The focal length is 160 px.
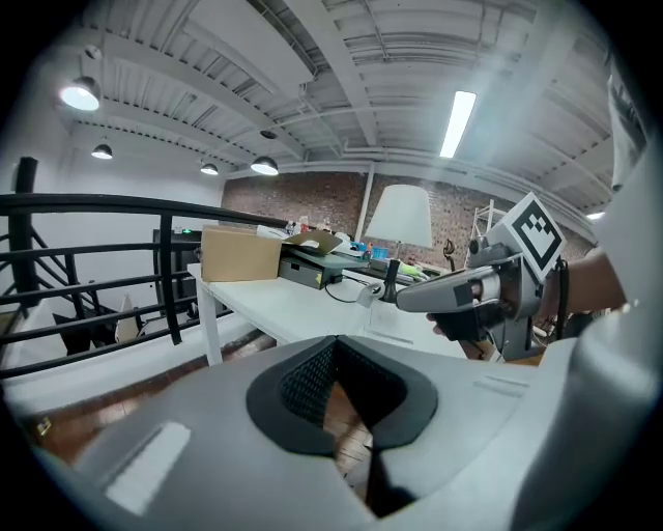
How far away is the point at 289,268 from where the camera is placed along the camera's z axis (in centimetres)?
49.8

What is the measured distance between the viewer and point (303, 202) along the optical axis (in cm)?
359.7

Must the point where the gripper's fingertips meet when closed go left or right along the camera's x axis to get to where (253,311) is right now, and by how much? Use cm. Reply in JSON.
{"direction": "left", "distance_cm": 17.2}

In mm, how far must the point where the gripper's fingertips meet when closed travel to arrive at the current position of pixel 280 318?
220

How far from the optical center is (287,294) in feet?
1.324

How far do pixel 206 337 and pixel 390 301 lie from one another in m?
0.703

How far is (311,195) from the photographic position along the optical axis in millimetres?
3491

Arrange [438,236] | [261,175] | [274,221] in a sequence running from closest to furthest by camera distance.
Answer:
[274,221] → [438,236] → [261,175]

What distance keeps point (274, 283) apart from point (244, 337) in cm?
104.5

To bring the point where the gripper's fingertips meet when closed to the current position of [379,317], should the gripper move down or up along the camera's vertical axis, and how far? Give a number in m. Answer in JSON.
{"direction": "down", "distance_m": 0.094}

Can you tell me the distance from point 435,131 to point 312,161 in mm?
2709

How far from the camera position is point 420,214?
0.411m

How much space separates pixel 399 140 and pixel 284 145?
2.275 meters

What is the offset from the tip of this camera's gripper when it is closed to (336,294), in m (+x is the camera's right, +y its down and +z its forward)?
(0.002, 0.055, 0.364)

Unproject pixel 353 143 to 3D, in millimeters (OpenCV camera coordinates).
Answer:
(420, -2326, 2700)

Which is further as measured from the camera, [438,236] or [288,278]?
[438,236]

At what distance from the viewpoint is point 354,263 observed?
532 mm

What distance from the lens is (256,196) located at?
13.767ft

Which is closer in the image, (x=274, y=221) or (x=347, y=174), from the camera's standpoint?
(x=274, y=221)

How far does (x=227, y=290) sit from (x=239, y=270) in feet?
0.247

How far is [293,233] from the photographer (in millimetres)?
1201

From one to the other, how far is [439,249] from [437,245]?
0.087 metres

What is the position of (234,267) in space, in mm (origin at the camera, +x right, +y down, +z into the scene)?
(-267, 22, 382)

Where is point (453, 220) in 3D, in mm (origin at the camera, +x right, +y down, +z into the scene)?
(2218, -713, 2409)

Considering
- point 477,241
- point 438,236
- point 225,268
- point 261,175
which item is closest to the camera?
point 477,241

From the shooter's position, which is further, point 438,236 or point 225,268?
point 438,236

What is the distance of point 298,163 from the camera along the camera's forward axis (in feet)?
10.951
